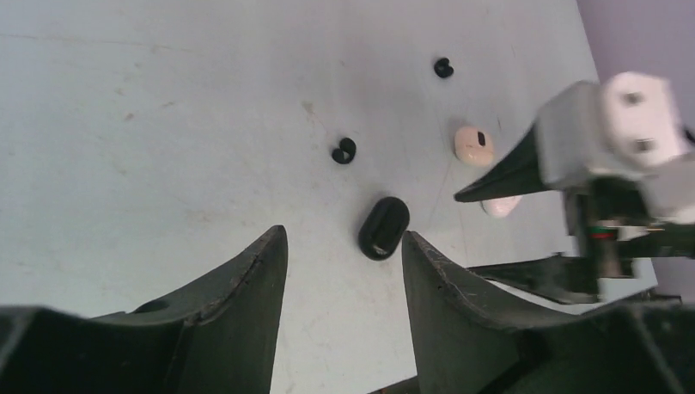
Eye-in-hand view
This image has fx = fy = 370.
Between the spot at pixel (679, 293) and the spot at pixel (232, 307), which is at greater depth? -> Of the pair the spot at pixel (679, 293) and the spot at pixel (232, 307), the one farther out is the spot at pixel (679, 293).
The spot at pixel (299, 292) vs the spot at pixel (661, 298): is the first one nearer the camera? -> Yes
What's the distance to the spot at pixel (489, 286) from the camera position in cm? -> In this image, the depth of the spot at pixel (489, 286) is roughly 9.4 centimeters.
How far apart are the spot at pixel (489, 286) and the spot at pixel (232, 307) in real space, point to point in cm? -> The distance separating the spot at pixel (489, 286) and the spot at pixel (232, 307) is roughly 6.4 centimeters.
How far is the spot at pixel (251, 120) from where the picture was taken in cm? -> In camera coordinates, the spot at pixel (251, 120) has a depth of 32.5 centimeters.
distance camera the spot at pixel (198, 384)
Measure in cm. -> From where the picture was taken, the spot at pixel (198, 384) is about 6.9 centimeters away.
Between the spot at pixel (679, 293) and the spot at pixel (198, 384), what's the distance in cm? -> The vector from the spot at pixel (679, 293) to the spot at pixel (198, 384) has a length of 83.6 centimeters.
